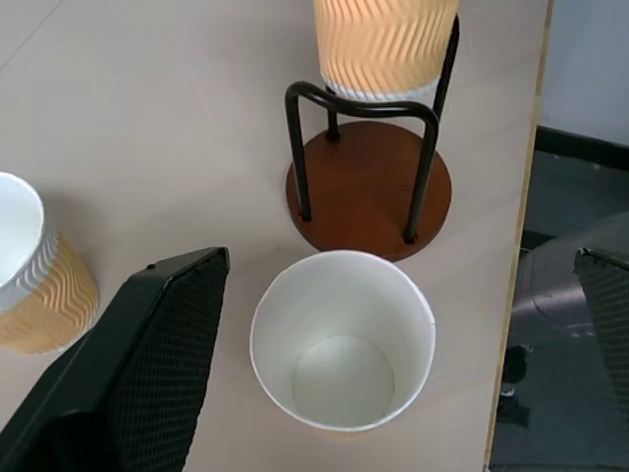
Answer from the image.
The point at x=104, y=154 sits 14.4 in from the camera.
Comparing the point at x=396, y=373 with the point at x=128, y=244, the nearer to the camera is the point at x=396, y=373.
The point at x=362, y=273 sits 9.2 in from the camera.
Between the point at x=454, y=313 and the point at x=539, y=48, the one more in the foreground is the point at x=454, y=313.
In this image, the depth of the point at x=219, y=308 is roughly 4.0 in.
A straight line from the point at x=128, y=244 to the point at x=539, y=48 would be 13.0 in long.
